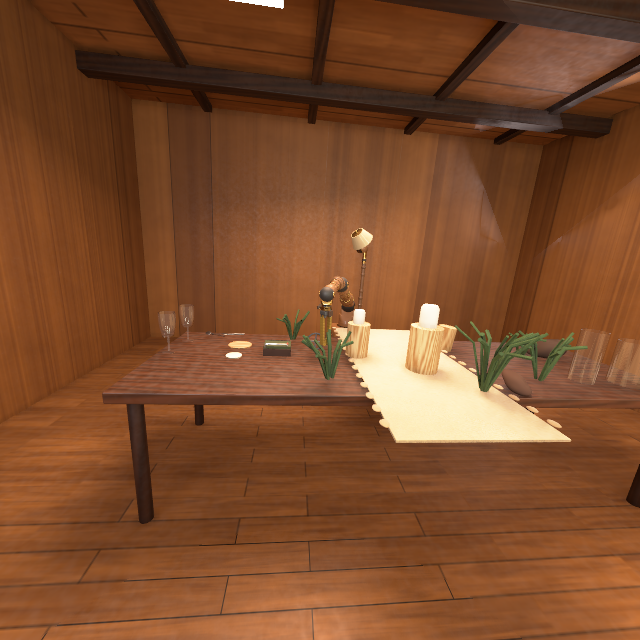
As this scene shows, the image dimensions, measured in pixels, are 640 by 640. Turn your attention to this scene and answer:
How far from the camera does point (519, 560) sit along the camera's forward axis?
1.399 m

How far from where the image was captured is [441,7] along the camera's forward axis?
184.6 centimetres

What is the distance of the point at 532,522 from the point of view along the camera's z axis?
5.291 ft

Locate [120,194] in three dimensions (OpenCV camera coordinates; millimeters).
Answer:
(-2545, -1601, 3520)

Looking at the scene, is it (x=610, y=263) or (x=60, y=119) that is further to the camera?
(x=610, y=263)

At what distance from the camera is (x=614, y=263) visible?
128.32 inches

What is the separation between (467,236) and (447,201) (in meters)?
0.661

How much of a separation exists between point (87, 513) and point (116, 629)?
667 mm

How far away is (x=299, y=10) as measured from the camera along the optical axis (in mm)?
2172

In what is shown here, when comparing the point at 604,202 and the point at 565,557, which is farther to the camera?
the point at 604,202

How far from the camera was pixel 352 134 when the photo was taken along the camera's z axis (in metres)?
3.998

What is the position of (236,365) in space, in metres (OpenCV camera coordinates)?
(-0.490, 0.267, 1.620)

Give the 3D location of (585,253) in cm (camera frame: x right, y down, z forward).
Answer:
(345.4, -86.5, 358.9)

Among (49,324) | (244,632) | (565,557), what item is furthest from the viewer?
(49,324)

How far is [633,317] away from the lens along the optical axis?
305.7 centimetres

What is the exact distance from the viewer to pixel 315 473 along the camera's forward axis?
187.0 centimetres

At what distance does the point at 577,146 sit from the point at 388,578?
5371 mm

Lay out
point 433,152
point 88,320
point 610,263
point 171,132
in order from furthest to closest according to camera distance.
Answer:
point 433,152, point 171,132, point 610,263, point 88,320

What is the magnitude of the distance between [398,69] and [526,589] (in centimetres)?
405.3

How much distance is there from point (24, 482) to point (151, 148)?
4.023 meters

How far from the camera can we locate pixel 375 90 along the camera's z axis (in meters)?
3.038

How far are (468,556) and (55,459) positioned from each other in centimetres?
257.8

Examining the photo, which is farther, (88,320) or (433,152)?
(433,152)
